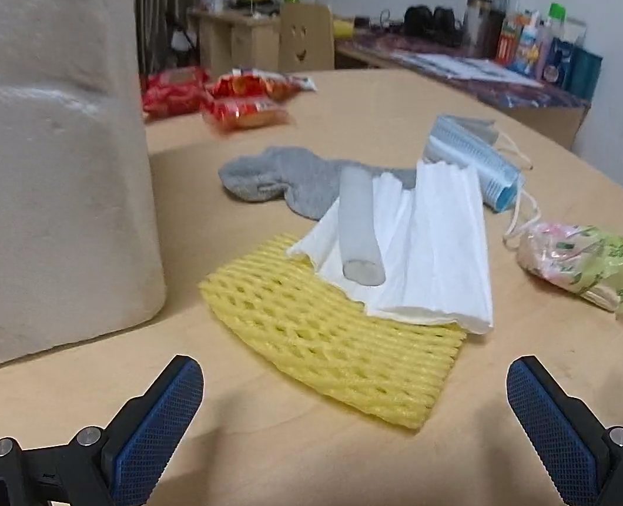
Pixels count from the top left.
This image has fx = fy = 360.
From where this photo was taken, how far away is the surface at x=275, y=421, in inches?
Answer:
around 5.2 in
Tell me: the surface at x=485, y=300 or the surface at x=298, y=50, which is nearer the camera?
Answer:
the surface at x=485, y=300
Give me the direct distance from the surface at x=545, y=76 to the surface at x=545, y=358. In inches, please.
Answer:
around 38.9 in
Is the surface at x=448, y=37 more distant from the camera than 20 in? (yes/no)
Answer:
yes
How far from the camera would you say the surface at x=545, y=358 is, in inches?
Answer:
around 5.9 in
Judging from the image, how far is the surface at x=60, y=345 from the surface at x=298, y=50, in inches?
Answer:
around 40.7 in
